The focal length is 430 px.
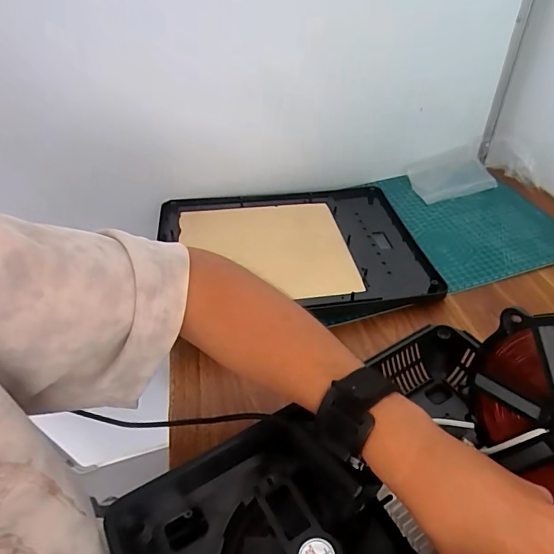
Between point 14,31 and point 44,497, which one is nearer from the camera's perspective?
point 44,497

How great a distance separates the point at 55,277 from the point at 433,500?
0.862 ft

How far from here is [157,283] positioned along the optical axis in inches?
12.29

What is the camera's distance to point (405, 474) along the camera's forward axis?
0.800 ft

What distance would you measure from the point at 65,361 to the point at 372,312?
1.084 feet

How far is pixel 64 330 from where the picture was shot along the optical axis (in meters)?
0.28

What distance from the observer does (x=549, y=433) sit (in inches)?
11.11

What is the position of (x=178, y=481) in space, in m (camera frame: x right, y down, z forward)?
(-0.077, 0.161, 0.340)

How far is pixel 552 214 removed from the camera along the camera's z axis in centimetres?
62.3

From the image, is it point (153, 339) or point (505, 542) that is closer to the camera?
point (505, 542)

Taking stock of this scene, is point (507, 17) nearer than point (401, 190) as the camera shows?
Yes

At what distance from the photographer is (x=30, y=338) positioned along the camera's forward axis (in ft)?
0.91

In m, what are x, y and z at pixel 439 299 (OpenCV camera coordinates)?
(0.196, 0.028, 0.505)

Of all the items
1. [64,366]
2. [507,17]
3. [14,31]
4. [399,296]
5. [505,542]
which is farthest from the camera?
[14,31]

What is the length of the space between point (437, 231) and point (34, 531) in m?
0.58

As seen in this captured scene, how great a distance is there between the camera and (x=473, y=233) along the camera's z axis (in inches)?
23.89

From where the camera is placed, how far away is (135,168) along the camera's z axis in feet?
2.66

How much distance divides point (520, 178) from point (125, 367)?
2.215 feet

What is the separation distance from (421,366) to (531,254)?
0.27m

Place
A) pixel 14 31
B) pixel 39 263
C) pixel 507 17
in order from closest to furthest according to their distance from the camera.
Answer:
pixel 39 263, pixel 507 17, pixel 14 31

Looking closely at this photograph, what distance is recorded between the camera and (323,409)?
0.27 metres

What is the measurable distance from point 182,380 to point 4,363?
0.699ft

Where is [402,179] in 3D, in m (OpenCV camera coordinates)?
(0.222, -0.171, 0.754)
